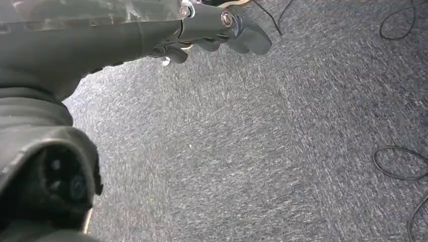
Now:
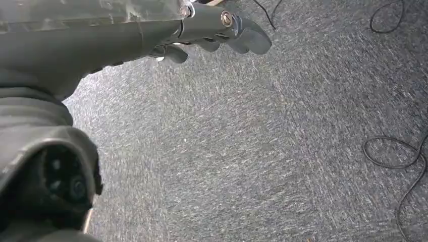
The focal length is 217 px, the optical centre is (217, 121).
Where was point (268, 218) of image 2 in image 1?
[275, 228]
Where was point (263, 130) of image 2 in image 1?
[269, 137]
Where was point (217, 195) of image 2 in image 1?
[222, 203]
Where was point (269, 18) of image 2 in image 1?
[275, 24]
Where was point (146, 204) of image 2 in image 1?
[151, 210]
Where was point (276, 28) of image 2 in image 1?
[283, 34]
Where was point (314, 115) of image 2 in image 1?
[321, 123]
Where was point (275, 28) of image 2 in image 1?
[282, 34]
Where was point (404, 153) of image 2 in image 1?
[416, 164]
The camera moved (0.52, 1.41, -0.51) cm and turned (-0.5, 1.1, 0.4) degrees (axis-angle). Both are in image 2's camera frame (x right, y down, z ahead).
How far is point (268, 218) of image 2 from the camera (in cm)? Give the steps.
Same point in image 1: (275, 228)
Lens distortion: small
Corrected for the turn = (275, 228) rotated by (0.5, -1.1, -0.4) degrees = (271, 225)
Disparity in y = 225 - 218 = 7 px, too small to triangulate
Estimated depth ≈ 53.7 cm
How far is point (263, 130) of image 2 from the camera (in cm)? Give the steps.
Same point in image 1: (269, 137)
Lens distortion: small
Corrected for the turn = (269, 137) rotated by (0.5, -1.1, -0.4) degrees = (265, 135)
Disparity in y = 135 - 130 = 5 px, too small to triangulate
Estimated depth ≈ 61.2 cm
